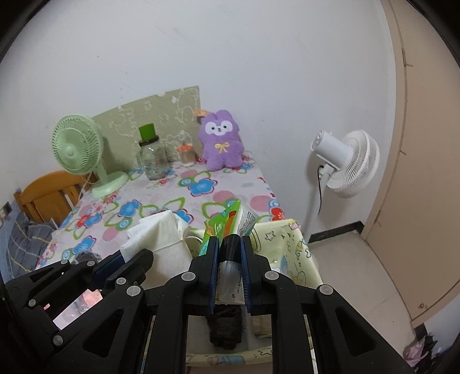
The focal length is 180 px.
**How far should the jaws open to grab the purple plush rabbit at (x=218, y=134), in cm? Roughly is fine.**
12 cm

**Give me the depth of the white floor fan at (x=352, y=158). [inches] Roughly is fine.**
20 in

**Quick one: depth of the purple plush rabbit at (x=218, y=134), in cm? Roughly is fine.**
54 cm

